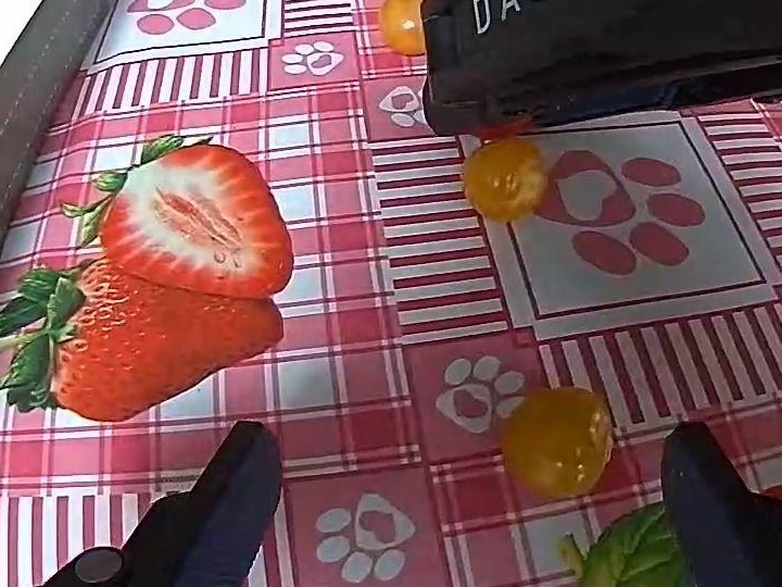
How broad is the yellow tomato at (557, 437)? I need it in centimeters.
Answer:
2.0 cm
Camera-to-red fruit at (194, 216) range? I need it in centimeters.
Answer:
16.7 cm
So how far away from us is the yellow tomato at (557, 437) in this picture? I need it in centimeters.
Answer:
12.0 cm
